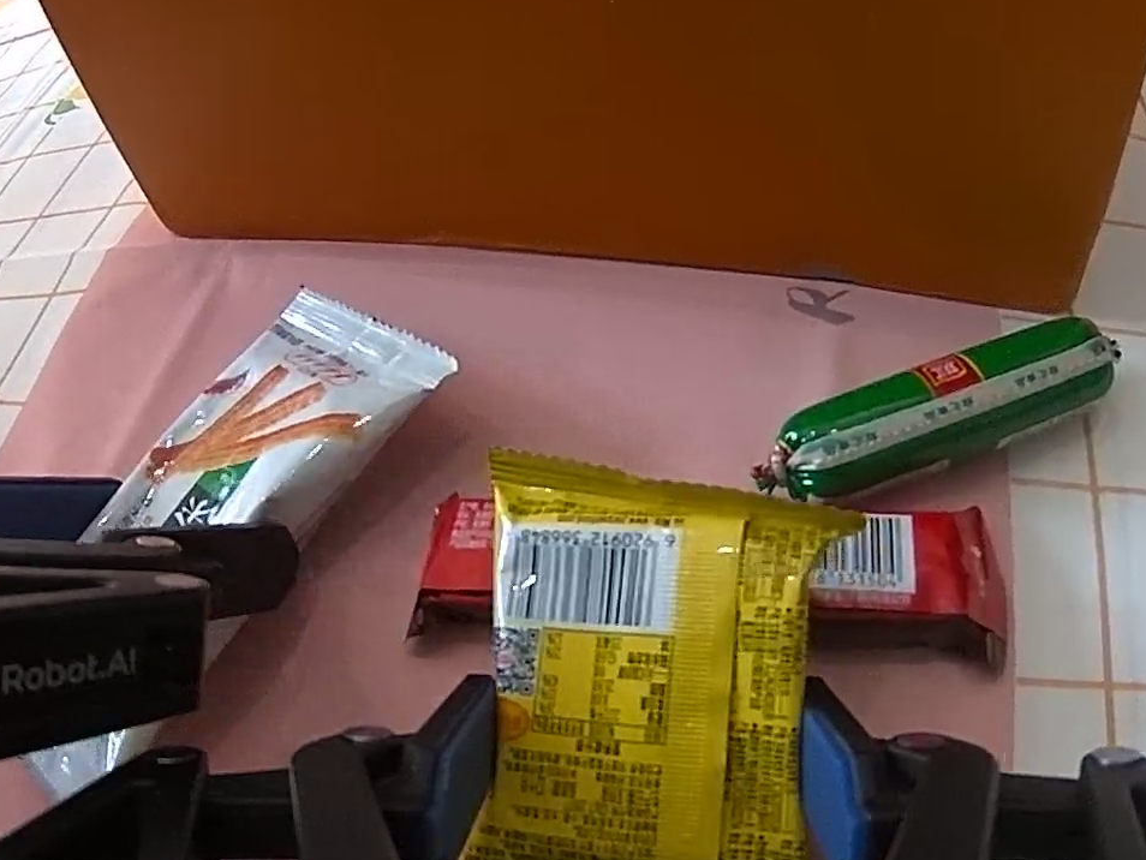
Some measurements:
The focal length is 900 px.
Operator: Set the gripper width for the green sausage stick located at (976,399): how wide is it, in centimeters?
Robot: 2.1 cm
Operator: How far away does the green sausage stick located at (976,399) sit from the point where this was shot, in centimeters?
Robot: 18.3 cm
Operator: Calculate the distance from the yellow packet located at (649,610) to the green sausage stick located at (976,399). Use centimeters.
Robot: 9.3 cm
